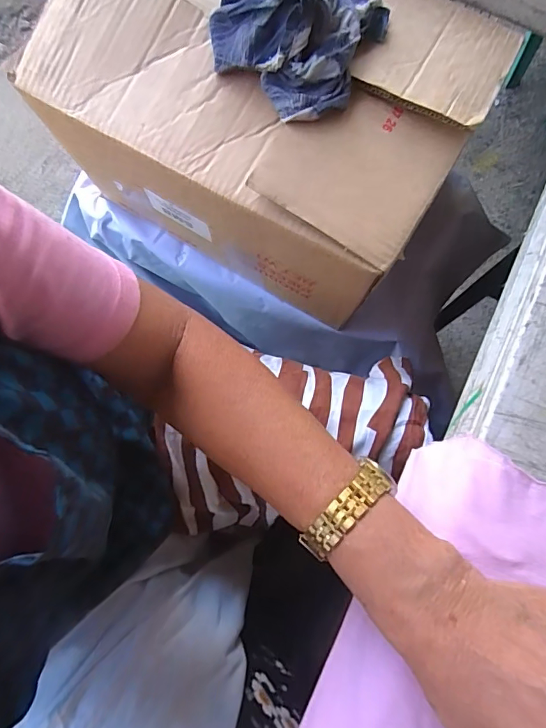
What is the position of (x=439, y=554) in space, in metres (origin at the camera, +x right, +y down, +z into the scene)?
(0.078, 0.087, 0.226)

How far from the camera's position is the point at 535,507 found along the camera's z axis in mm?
265

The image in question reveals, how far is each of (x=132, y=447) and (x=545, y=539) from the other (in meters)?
0.283

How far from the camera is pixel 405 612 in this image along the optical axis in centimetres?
21.6

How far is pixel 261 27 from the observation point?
34.5 centimetres

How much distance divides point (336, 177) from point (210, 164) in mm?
105

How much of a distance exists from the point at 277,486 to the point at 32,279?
0.155 m

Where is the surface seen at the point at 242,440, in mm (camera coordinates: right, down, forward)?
(-16, 40, 258)

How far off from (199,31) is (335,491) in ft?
1.263

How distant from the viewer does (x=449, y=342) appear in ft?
3.584

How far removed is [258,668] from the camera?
441 mm

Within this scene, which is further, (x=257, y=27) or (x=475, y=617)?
(x=257, y=27)

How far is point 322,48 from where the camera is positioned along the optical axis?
0.342 m

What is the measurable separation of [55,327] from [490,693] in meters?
0.239

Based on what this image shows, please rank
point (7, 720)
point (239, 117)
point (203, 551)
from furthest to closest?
point (203, 551), point (239, 117), point (7, 720)

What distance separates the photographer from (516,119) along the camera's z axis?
120.7 cm

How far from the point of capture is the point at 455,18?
15.22 inches

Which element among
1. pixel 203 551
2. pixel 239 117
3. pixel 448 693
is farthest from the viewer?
pixel 203 551

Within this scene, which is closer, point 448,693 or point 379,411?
point 448,693

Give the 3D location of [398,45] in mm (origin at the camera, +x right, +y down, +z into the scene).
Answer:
(108, -275, 374)

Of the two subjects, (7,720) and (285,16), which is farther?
(285,16)

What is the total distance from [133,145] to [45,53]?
0.393ft

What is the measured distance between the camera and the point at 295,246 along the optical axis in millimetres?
390
